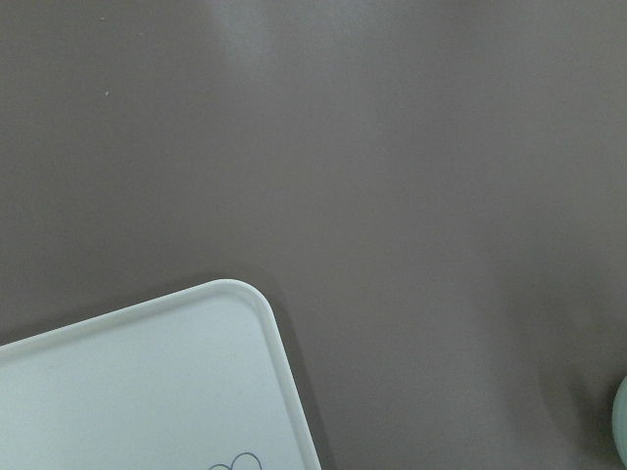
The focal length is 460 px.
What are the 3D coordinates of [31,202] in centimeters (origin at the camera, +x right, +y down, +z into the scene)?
(-19.4, -2.4, 31.3)

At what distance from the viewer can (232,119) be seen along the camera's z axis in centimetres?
35.0

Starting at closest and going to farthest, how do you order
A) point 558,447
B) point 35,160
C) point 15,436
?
point 15,436 < point 35,160 < point 558,447

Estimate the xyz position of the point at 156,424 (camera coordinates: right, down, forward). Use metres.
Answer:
(-0.108, 0.127, 0.310)

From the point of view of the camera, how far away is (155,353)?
12.44 inches

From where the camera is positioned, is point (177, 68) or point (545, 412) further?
point (545, 412)

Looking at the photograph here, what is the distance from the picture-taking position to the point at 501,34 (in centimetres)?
41.3

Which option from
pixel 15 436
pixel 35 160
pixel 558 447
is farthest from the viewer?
pixel 558 447

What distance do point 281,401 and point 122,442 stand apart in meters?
0.11

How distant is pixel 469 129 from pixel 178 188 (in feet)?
0.81

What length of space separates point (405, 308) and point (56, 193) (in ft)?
0.89

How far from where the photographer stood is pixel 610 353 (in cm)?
39.6

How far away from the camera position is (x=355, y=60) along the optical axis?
0.38 m

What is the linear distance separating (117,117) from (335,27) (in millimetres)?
189

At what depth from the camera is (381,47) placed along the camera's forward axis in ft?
1.26

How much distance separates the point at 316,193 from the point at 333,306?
8.9 cm

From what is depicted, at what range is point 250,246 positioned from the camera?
34.1 cm

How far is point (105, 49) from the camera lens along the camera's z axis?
33.6 cm

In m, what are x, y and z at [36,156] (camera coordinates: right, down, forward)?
(-0.193, -0.057, 0.317)

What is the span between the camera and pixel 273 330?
33.0 cm

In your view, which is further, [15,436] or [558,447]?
[558,447]

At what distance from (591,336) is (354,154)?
25.9 centimetres

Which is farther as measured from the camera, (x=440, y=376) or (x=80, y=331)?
(x=440, y=376)
